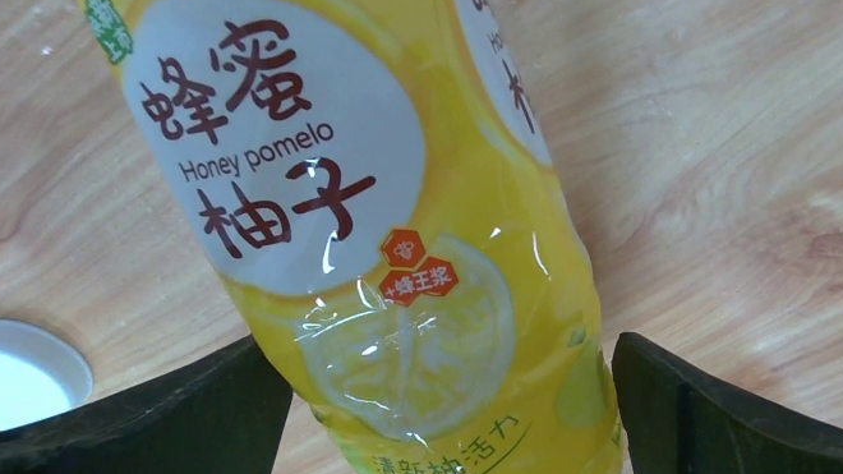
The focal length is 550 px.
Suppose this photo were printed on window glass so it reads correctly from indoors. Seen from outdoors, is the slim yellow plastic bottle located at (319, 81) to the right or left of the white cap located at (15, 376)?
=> left
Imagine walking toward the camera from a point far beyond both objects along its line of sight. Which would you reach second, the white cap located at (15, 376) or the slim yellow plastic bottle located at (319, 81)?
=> the slim yellow plastic bottle
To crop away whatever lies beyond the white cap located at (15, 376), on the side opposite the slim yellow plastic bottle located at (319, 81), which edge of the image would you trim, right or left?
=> left
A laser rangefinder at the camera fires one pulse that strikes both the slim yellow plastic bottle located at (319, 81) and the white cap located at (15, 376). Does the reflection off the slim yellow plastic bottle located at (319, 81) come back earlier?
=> yes
